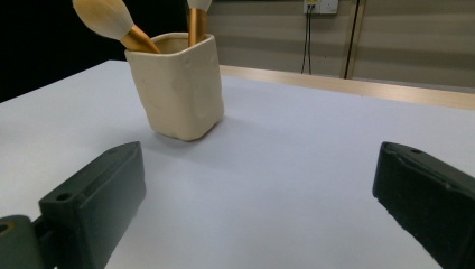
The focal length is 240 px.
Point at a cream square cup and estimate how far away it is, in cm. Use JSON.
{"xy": [177, 75], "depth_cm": 24.3}
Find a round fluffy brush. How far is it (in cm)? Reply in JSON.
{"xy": [104, 15], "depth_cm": 22.9}
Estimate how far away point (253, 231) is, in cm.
19.3
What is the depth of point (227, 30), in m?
1.551
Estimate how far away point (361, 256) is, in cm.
16.9
